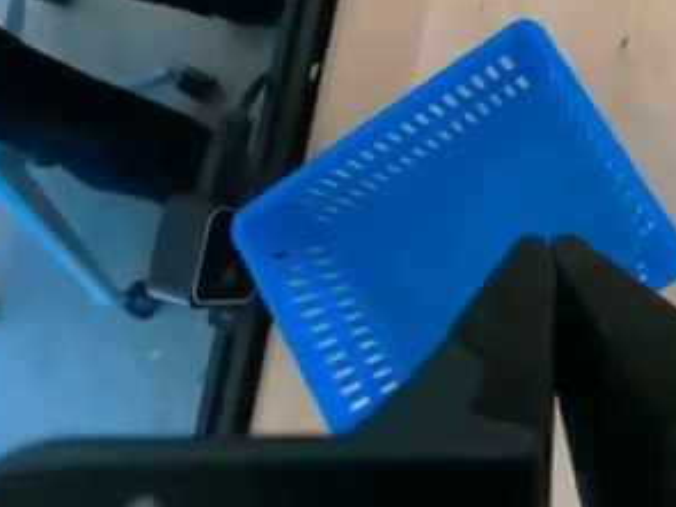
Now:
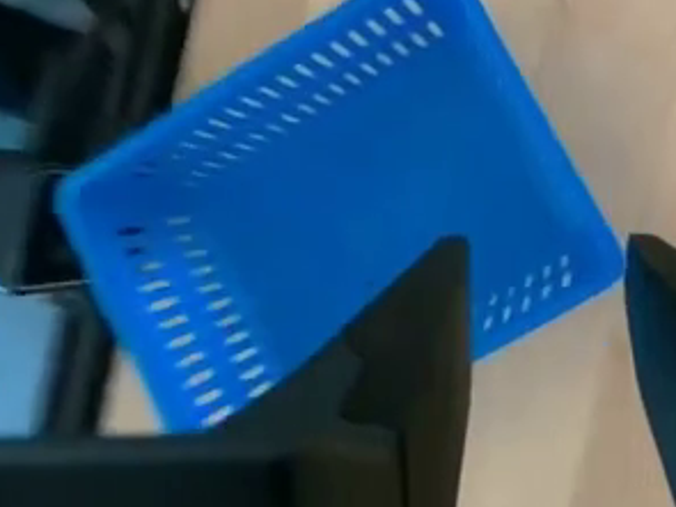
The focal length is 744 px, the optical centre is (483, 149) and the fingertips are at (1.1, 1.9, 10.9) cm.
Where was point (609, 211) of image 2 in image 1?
out of view
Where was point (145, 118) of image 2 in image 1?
[287, 167]
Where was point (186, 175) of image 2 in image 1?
[322, 211]
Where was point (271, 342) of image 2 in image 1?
[395, 347]
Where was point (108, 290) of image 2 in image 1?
[272, 299]
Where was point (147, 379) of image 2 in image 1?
[307, 370]
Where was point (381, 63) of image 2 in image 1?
[480, 112]
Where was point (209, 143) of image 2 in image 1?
[345, 181]
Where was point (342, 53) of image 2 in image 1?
[451, 104]
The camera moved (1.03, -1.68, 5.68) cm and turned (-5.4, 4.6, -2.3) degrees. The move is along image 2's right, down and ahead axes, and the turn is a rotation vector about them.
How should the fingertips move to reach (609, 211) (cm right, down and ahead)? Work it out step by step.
Same point in image 1: out of view, so can't triangulate
Depth: about 26.9 cm
Right of the camera = (x - centre x) * depth / focal length = (609 - 483) * 26.9 / 744 = 4.6 cm
Down from the camera = (y - centre y) * depth / focal length = (211 - 149) * 26.9 / 744 = 2.2 cm
Offset = (right, down, depth) - fingertips = (4.6, 2.2, 26.9) - (1.1, 1.9, 10.9) = (3.5, 0.3, 16.0) cm
Between the fingers? no
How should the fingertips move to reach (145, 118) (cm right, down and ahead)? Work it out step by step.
Same point in image 1: (287, 167)
Lens distortion: small
Without the rotation = (287, 167) rotated by (5.4, -4.6, 2.3) degrees = (222, 87)
Disparity in x = 222 - 145 = 77 px
Pixels from centre = 222 - 483 = -261 px
Depth = (focal length * move right - pixels from centre * move ahead) / disparity = (744 * 1.03 - (-261) * 5.68) / 77 = (766.32 - (-1482.48)) / 77 = 2248.8 / 77 = 29.2 cm
Right of the camera = (x - centre x) * depth / focal length = (145 - 483) * 29.2 / 744 = -13.3 cm
Down from the camera = (y - centre y) * depth / focal length = (118 - 149) * 29.2 / 744 = -1.2 cm
Offset = (right, down, depth) - fingertips = (-13.3, -1.2, 29.2) - (1.1, 1.9, 10.9) = (-14.4, -3.1, 18.3) cm
Between the fingers? no
